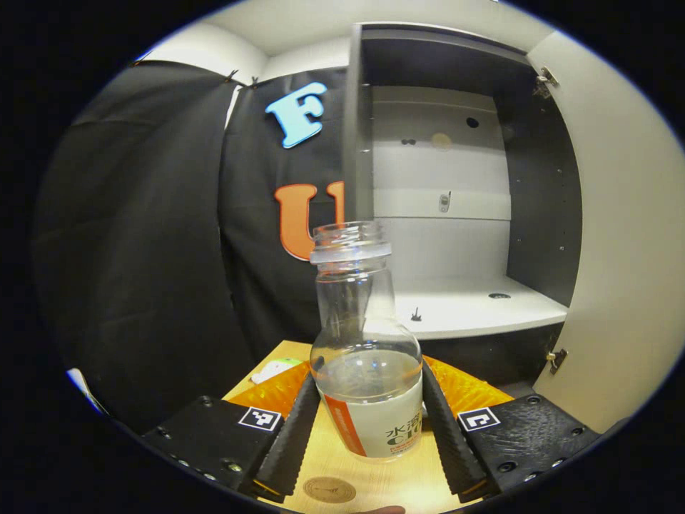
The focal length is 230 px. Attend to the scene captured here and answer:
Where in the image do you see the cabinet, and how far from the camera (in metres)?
[464,307], 0.317 metres

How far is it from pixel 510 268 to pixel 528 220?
0.145 meters

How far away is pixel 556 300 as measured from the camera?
0.258m

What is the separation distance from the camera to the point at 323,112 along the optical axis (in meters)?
0.712

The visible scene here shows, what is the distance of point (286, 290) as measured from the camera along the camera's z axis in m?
0.792

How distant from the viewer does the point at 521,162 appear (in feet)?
1.147

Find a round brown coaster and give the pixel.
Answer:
(328, 489)

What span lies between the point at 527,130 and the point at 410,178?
31.6cm

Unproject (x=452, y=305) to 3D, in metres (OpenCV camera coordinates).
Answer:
(0.177, 0.091, 0.331)

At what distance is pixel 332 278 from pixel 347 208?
0.167 meters

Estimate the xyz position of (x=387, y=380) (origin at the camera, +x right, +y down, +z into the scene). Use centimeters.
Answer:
(1.9, 6.6, 9.0)

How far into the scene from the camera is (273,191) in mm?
770

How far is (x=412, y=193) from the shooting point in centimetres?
48.3

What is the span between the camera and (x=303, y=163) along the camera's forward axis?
742 millimetres

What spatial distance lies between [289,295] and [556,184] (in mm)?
839

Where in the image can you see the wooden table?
(414, 485)

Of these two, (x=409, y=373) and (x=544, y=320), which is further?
(x=544, y=320)

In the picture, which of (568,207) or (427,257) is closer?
(568,207)

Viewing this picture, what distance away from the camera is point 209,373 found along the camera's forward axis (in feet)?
2.163

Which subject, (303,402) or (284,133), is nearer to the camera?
(303,402)
